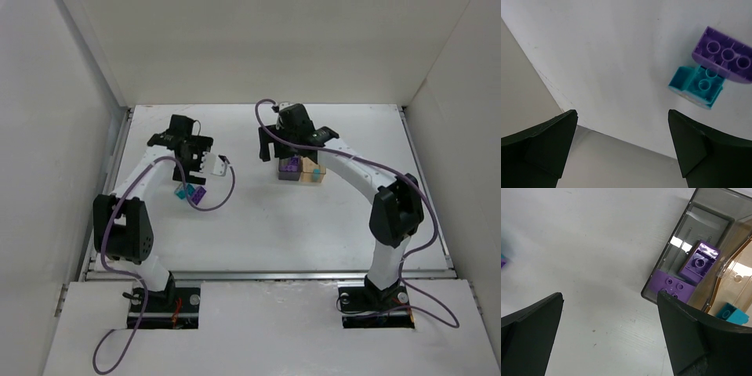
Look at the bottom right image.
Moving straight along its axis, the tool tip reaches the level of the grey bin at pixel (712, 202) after 13.9 cm.
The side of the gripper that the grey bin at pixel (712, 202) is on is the right.
